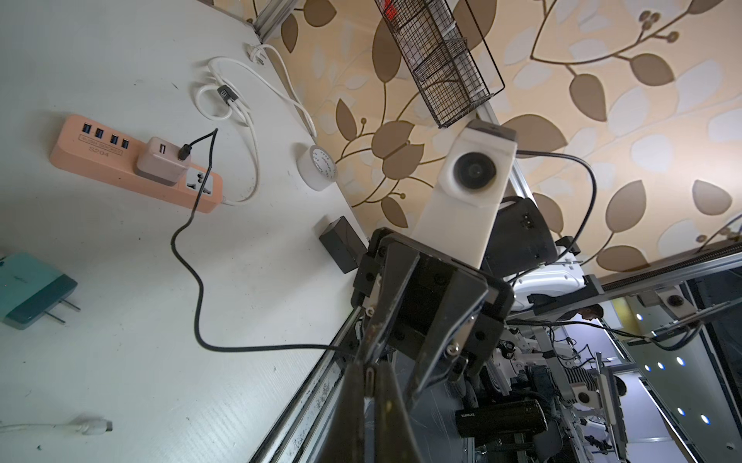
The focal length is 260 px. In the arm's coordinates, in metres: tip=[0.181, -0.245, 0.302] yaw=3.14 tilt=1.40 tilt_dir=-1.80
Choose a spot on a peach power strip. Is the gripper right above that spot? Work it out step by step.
Peach power strip: pixel (94, 151)
Spot straight below the gripper: (97, 459)
Offset right in the image ~ -0.156 m
Offset up in the image ~ 0.216 m
Image right, in the arm's axes = (cos(yaw), sin(yaw)) = (cos(3.14), sin(3.14)) = (-1.000, 0.002)
Image up, in the arm's axes = (-sin(yaw), cos(yaw)) = (-0.002, -1.000)
Move = offset right * image right + offset up * image up = -0.156 * (-1.000, 0.002) + 0.216 * (-0.002, -1.000) = (0.156, -0.216) m
Goal = tip + move = (0.181, -0.245) + (0.156, -0.216) = (0.337, -0.461) m
Length of the move = sqrt(0.156**2 + (-0.216)**2) = 0.266 m
Lined up (within 0.02 m)? 0.266 >= 0.02, so no
